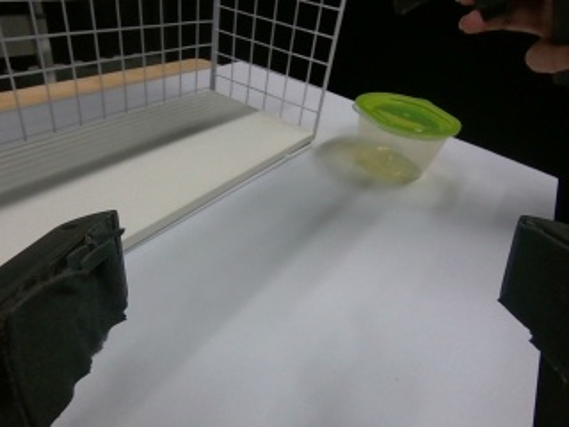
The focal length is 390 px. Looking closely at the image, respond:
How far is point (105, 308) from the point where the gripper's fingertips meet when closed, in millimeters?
58

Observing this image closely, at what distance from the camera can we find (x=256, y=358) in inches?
8.22

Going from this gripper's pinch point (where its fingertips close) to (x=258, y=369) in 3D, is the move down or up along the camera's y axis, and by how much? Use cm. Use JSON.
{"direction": "down", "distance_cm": 7.6}

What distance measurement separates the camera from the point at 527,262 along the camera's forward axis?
0.275 feet

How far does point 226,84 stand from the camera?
53.9cm

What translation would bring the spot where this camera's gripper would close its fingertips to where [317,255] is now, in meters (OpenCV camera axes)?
(0.016, 0.024, 0.173)

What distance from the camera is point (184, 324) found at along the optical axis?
218 mm

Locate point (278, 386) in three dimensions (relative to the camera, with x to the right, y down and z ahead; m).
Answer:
(-0.003, 0.089, 0.198)

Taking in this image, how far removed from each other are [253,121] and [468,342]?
0.29m

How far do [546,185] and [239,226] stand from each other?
0.37 metres

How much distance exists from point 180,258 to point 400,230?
0.608ft

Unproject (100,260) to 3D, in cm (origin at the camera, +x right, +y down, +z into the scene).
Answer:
(-3.8, 1.0, 7.9)

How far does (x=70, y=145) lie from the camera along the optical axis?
0.32 m

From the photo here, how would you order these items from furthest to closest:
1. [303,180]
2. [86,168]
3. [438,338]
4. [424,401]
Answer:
[303,180]
[86,168]
[438,338]
[424,401]

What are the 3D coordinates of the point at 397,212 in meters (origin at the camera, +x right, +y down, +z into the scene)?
(0.102, -0.001, 0.353)

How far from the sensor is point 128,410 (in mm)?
175

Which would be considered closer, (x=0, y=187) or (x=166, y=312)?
(x=166, y=312)

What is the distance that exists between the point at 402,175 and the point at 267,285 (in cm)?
21.2

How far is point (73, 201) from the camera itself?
10.47 inches

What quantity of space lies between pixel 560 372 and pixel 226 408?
15.0cm

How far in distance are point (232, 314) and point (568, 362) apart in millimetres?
181

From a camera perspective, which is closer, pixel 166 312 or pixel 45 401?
pixel 45 401

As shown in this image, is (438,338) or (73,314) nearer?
(73,314)

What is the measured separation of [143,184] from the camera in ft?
0.97

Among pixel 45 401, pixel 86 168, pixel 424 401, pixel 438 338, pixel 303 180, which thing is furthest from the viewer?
pixel 303 180

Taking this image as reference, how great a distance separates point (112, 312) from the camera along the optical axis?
3.39 inches

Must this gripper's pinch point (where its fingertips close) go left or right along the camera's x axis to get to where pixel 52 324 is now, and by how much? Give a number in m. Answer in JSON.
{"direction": "left", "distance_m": 0.047}
